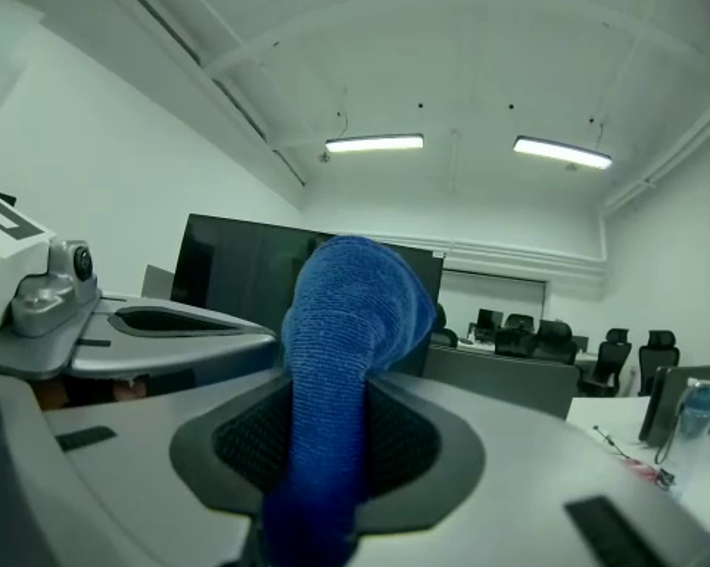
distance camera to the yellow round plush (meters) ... yellow round plush not found
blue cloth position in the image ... <345, 324>
